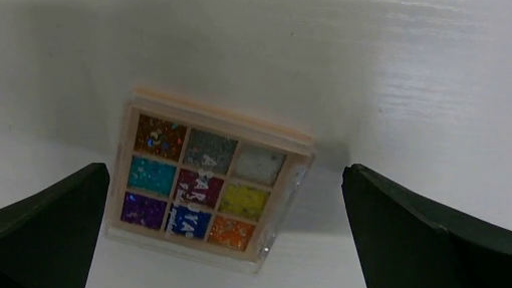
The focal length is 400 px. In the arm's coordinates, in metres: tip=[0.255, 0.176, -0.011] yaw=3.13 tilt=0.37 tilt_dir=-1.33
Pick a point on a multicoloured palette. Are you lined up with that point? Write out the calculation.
Multicoloured palette: pixel (206, 183)
Going straight down, the gripper lands at: (225, 165)
Error right in the image ~ -0.008 m
Error up in the image ~ -0.009 m
Image right, in the arm's axes = (cos(yaw), sin(yaw)) = (cos(3.13), sin(3.13)) = (-1.000, 0.012)
Image up, in the arm's axes = (-sin(yaw), cos(yaw)) = (-0.012, -1.000)
Move = error right * image right + error up * image up = -0.008 * (-1.000, 0.012) + (-0.009) * (-0.012, -1.000) = (0.008, 0.009) m
New position = tip + move = (0.255, 0.176) + (0.008, 0.009) = (0.263, 0.185) m
Length of the move = sqrt(0.008**2 + 0.009**2) = 0.012 m
Lined up (within 0.02 m)? 0.012 < 0.02, so yes
